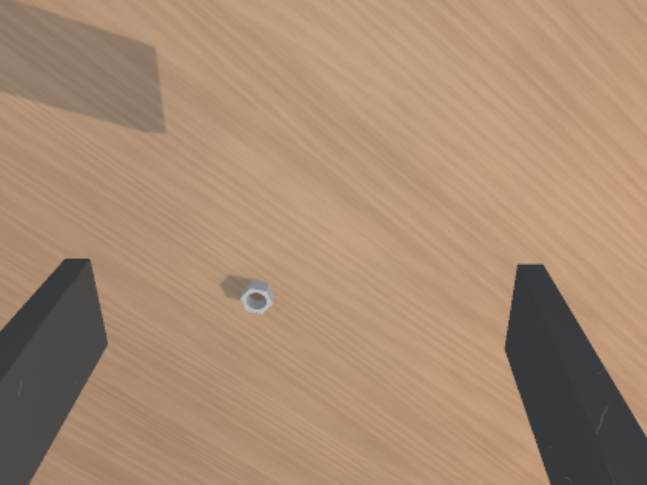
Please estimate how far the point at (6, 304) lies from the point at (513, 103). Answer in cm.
around 18.6 cm
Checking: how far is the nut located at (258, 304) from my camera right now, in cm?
around 21.2 cm
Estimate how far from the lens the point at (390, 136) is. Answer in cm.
around 18.0 cm
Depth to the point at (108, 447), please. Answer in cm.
around 25.6 cm
